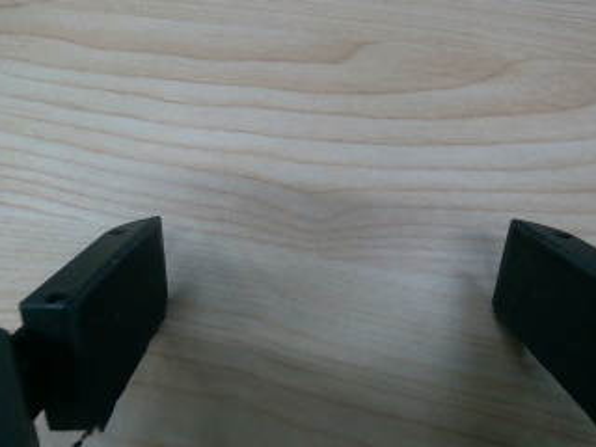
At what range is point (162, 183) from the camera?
0.117m

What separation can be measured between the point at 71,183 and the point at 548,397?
138 millimetres

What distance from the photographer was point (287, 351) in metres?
0.098

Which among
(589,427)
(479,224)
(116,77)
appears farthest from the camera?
(116,77)

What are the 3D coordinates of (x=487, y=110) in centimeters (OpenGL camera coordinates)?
(6.1, 3.7, -13.2)

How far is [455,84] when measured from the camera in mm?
137

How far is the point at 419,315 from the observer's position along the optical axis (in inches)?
4.03

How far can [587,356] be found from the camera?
6.9 centimetres

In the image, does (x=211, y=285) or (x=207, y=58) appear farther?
(x=207, y=58)

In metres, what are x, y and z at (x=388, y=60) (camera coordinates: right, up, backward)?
(0.032, 0.057, -0.142)

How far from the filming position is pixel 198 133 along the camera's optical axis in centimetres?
12.6

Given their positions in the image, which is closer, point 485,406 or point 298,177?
point 485,406

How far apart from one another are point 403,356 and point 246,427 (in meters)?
0.040

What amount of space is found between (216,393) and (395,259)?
56 millimetres

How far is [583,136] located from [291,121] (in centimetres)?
9.2

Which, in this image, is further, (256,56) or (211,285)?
(256,56)

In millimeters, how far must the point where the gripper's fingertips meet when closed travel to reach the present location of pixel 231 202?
28

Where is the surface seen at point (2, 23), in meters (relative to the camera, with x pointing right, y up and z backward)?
(-0.111, 0.075, -0.149)

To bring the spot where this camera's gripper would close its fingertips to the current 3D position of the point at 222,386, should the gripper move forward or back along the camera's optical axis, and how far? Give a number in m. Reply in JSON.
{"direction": "back", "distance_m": 0.018}

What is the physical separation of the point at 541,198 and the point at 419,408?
70 millimetres

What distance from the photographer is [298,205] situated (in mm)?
115

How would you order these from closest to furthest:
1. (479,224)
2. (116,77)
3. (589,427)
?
(589,427), (479,224), (116,77)

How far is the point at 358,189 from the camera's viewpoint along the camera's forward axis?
11.8 centimetres

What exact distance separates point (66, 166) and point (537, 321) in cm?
12.8

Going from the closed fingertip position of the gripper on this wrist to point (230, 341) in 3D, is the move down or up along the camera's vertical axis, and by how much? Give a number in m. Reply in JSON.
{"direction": "down", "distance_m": 0.023}

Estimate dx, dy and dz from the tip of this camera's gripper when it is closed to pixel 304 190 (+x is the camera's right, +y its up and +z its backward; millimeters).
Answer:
(-5, 16, -5)

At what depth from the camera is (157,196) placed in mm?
116
